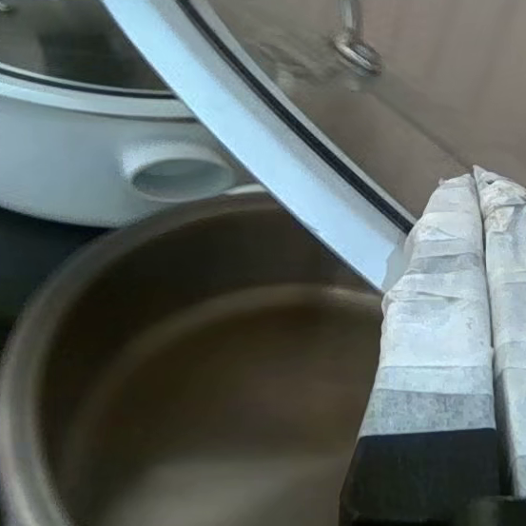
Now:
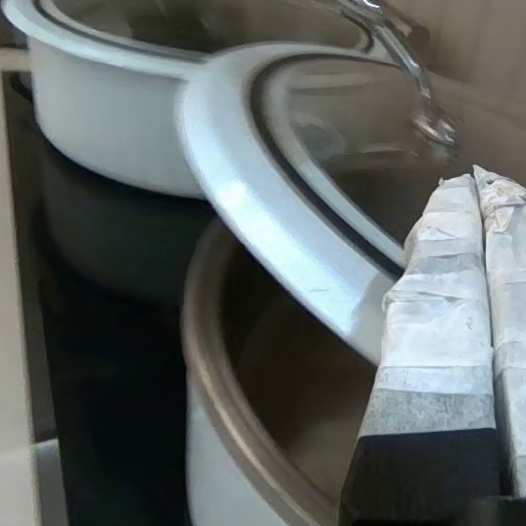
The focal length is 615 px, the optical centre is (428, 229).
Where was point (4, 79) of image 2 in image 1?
out of view
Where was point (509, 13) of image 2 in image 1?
[413, 53]
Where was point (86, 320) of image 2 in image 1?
out of view
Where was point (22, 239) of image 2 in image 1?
out of view
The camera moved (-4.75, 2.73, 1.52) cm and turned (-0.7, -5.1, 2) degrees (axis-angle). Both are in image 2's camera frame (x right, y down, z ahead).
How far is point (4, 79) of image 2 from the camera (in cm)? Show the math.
Same point in image 1: out of view, so can't triangulate
Depth by eye ≈ 65.9 cm
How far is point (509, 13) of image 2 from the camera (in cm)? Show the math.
Same point in image 1: (413, 53)
Lens distortion: small
Without the rotation = (413, 53) rotated by (0.7, 5.1, -2) degrees = (462, 44)
Parallax in x = 462 - 509 = -47 px
Pixels from centre = 462 - 428 = 34 px
Depth = (focal length × move right - pixels from centre × move ahead) / parallax = (615 × (-4.75) - 34 × 1.52) / (-47) = (-2921.25 - 51.68) / (-47) = -2972.93 / (-47) = 63.3 cm
